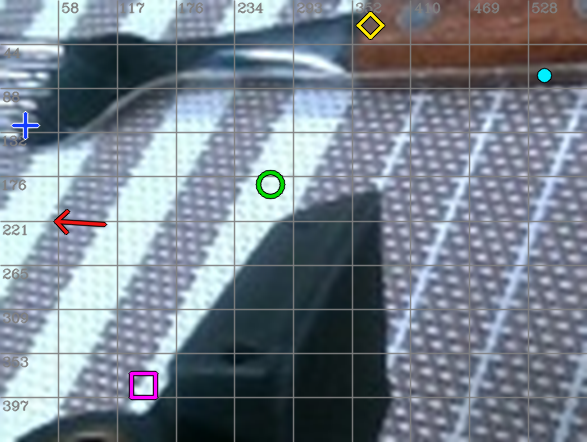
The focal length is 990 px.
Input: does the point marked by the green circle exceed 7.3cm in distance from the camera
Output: Yes.
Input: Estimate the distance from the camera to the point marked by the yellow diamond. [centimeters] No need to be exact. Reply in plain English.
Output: Roughly 15cm.
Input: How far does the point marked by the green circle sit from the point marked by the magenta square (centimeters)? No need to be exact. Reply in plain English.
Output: My estimate is 3cm.
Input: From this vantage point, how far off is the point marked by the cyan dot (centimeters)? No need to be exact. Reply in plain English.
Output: Depth: 14cm.
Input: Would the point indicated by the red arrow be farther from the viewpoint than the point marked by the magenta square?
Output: Yes.
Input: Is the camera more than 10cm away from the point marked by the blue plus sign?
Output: Yes.
